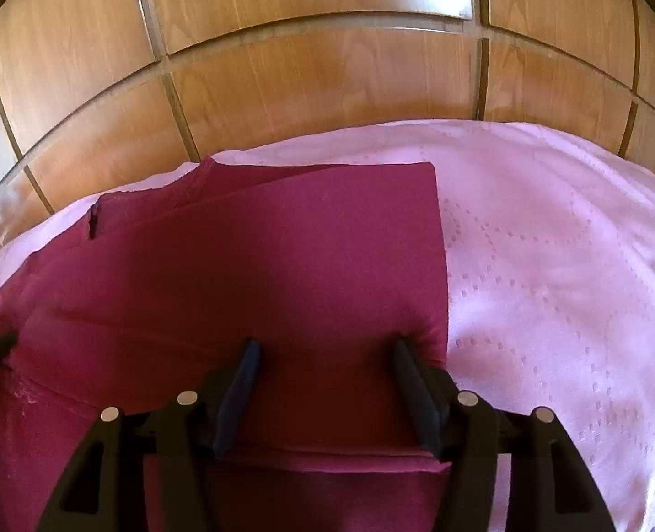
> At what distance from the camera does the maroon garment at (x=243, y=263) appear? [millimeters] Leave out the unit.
132
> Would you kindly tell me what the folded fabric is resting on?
It is resting on a shiny, pale pink sheet with a dotted pattern.
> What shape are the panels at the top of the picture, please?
Roughly rectangular
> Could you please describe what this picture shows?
Two black grippers reach over a folded maroon cloth lying on a pale pink sheet, with a curved, wood-look panelled surface behind.
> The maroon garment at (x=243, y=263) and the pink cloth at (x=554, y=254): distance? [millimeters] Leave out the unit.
187
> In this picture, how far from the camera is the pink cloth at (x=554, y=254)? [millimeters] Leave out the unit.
138
